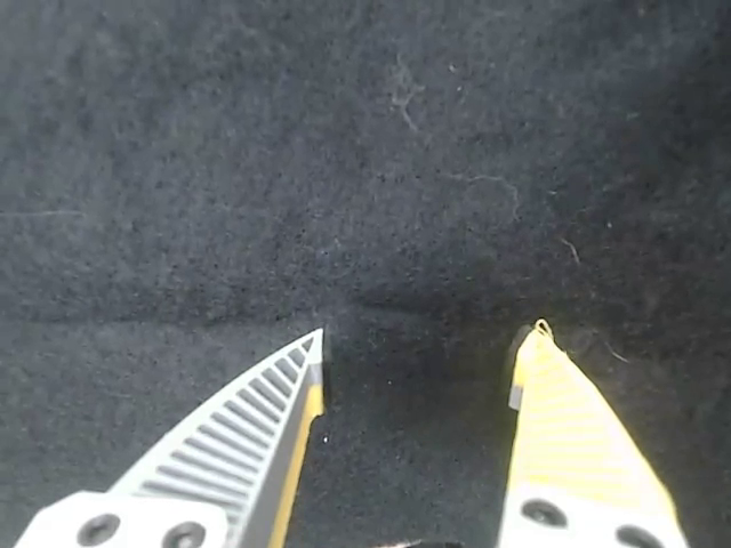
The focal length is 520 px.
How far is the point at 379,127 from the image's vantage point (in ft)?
0.380

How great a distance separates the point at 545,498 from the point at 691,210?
77 millimetres

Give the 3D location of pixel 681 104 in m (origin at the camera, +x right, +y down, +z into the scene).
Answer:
(0.069, -0.034, 0.110)

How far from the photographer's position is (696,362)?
127mm

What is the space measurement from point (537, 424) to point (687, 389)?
0.059 m

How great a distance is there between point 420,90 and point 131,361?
0.332ft

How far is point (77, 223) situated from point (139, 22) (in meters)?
0.050

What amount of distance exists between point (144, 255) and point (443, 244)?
0.243 feet

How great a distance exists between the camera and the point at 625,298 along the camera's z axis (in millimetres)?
124

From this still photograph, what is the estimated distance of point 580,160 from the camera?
0.115m

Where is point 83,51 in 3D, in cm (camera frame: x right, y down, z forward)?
(-6.0, -4.8, 11.6)

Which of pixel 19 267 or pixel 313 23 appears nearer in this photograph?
pixel 313 23

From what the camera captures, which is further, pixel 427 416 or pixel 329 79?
pixel 427 416

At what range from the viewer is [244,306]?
13.3 centimetres

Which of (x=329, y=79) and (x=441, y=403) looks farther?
(x=441, y=403)

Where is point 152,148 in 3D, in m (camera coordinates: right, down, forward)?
(-0.047, -0.028, 0.122)

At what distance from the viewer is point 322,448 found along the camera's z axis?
0.468ft

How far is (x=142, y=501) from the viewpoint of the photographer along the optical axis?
74mm

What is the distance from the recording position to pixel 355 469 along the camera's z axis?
14.4 centimetres

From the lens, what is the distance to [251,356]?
13.7cm

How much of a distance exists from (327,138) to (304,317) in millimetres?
45
